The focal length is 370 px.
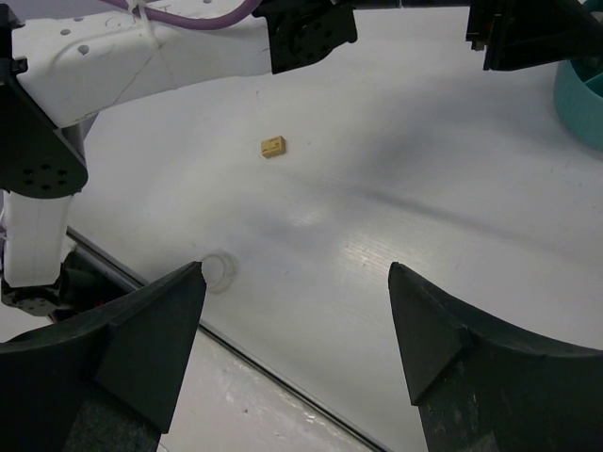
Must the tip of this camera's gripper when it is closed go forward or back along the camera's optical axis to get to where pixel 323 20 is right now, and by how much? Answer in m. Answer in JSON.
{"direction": "forward", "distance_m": 0.130}

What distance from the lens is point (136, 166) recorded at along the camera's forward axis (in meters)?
0.64

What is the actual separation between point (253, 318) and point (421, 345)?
38.5cm

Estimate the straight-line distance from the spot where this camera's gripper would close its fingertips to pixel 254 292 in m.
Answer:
0.34

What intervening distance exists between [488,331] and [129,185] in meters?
0.66

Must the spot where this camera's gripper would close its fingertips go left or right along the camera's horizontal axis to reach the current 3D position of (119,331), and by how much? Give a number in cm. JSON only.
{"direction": "left", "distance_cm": 3.8}

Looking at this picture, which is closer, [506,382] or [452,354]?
[506,382]

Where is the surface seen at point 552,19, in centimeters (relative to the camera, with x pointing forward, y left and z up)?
(25.4, -16.8, 14.2)

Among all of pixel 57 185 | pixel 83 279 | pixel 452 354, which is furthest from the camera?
pixel 83 279

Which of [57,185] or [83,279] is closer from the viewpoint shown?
[57,185]

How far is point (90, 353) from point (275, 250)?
1.336 feet

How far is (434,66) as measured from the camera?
0.46 metres

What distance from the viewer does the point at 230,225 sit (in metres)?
0.52

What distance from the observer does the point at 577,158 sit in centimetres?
36.6

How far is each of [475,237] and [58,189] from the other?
0.40m

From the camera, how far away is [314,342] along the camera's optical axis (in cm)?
42.6

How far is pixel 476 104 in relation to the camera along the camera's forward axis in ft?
1.39

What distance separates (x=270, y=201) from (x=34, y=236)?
27.1 cm

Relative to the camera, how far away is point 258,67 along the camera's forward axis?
0.30 m

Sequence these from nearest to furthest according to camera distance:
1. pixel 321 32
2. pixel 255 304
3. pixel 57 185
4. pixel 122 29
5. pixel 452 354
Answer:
pixel 452 354, pixel 122 29, pixel 321 32, pixel 57 185, pixel 255 304

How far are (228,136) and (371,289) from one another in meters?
0.33

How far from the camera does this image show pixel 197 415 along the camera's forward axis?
460 mm

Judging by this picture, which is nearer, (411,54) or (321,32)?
(321,32)

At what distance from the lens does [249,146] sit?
54.7 cm

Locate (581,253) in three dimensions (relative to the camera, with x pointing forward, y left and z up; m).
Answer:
(0.343, -0.255, -0.029)

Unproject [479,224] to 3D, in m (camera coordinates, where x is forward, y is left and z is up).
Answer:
(0.388, -0.178, -0.001)

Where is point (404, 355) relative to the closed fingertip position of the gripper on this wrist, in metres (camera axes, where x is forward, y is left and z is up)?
(-0.024, -0.038, -0.026)
